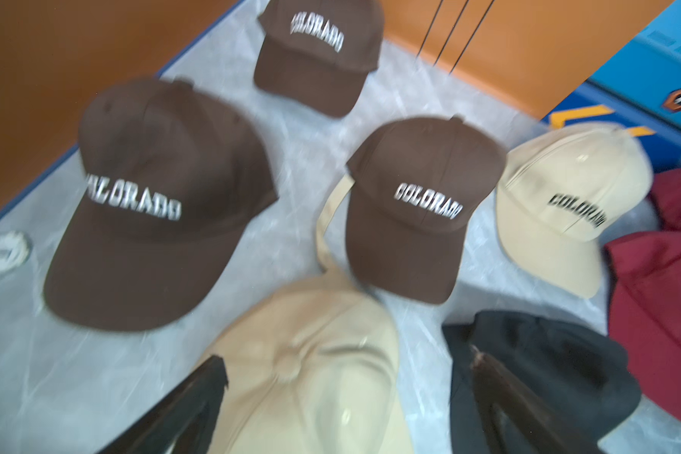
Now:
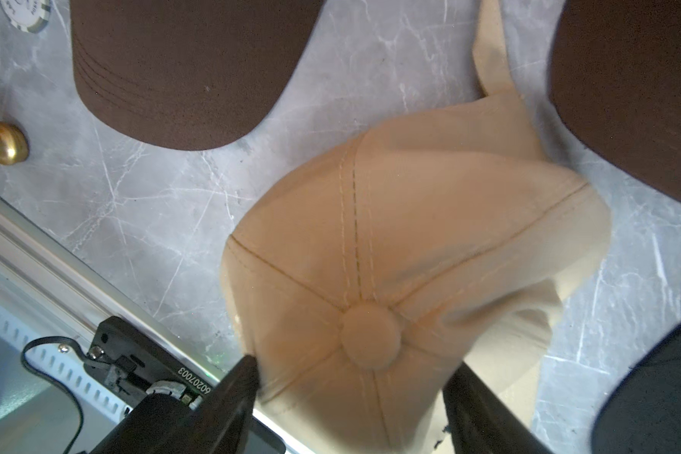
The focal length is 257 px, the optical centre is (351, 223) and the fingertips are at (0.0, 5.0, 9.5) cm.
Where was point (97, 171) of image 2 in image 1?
[15, 380]
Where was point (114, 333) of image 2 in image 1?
out of view
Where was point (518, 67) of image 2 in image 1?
[336, 257]
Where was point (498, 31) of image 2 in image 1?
[325, 245]
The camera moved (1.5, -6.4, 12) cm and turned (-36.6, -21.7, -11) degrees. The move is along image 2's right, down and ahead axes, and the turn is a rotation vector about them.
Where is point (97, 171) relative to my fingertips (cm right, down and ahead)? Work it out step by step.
In image 1: (15, 380)
Lens distortion: small
Without the rotation = (15, 380) rotated by (36.6, 21.7, 11) degrees = (207, 147)
Disparity in x = 207 - 97 = 110 px
Pixels from centre = 207 - 351 = -144 px
Depth = (focal length * move right - pixels from centre * move ahead) / disparity = (257 * 1.5 - (-144) * 12) / 110 = (385.5 - (-1728)) / 110 = 2113.5 / 110 = 19.2 cm
Right of the camera ≈ -19.0 cm
Down from the camera ≈ -3.7 cm
From the fingertips = (right, down, depth) - fingertips = (-19.0, -3.7, 19.2) - (0.0, 5.0, 9.5) = (-19.0, -8.7, 9.7) cm
Between the fingers? no
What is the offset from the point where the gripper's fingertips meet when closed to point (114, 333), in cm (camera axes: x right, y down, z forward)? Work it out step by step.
In image 1: out of view, so can't triangulate
Estimated depth ≈ 22.5 cm
Right of the camera ≈ -20.8 cm
Down from the camera ≈ 9.1 cm
From the fingertips = (right, down, depth) - fingertips = (-20.8, 9.1, 22.5) - (0.0, 5.0, 9.5) = (-20.8, 4.1, 13.0) cm
Between the fingers? no
